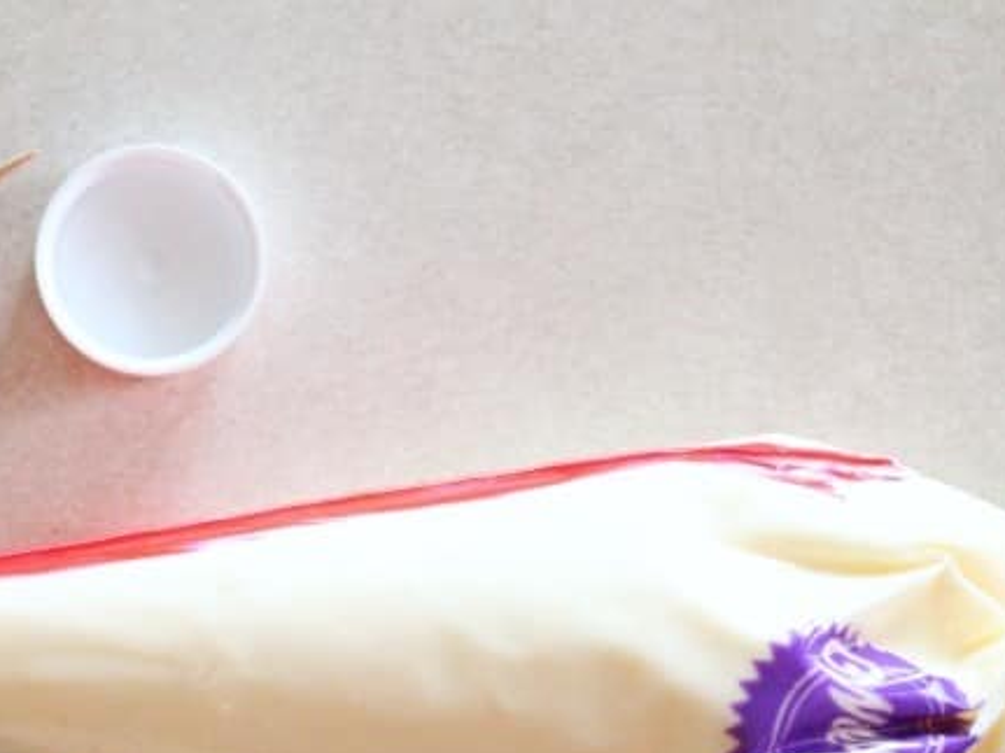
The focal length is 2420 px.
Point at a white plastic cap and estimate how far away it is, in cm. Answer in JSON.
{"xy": [150, 259], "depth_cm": 44.9}
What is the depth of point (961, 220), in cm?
45.9
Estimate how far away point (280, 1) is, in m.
0.453
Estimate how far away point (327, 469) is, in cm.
45.1
